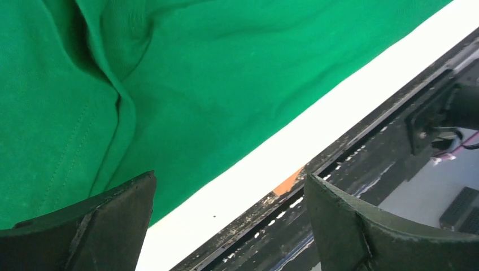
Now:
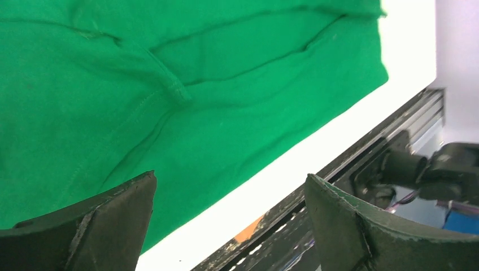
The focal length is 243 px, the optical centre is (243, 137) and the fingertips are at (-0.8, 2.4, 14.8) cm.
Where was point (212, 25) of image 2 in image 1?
out of view
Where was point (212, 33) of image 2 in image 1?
out of view
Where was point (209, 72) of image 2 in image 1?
out of view
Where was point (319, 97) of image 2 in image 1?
[375, 17]
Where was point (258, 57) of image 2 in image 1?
out of view
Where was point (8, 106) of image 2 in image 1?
out of view
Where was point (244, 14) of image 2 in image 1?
out of view
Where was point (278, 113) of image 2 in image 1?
[322, 38]
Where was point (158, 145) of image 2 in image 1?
[175, 85]
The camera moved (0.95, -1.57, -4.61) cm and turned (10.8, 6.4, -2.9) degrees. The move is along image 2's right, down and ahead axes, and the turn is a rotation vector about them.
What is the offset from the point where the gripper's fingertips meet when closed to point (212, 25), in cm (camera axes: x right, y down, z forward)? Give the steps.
Same point in image 1: out of view, so can't triangulate
Estimated depth: about 23.0 cm
Right of the camera = (x - centre x) * depth / focal length = (212 - 243) * 23.0 / 243 = -2.9 cm
Down from the camera = (y - centre y) * depth / focal length = (25 - 137) * 23.0 / 243 = -10.6 cm
From the fingertips = (right, down, depth) - fingertips = (-2.9, -10.6, 23.0) - (-0.8, 2.4, 14.8) = (-2.1, -13.0, 8.2) cm
Between the fingers? no
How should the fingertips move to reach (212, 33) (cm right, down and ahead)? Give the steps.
Same point in image 1: out of view, so can't triangulate
Estimated depth: about 23.1 cm
Right of the camera = (x - centre x) * depth / focal length = (212 - 243) * 23.1 / 243 = -2.9 cm
Down from the camera = (y - centre y) * depth / focal length = (33 - 137) * 23.1 / 243 = -9.9 cm
From the fingertips = (right, down, depth) - fingertips = (-2.9, -9.9, 23.1) - (-0.8, 2.4, 14.8) = (-2.1, -12.3, 8.3) cm
Between the fingers? no
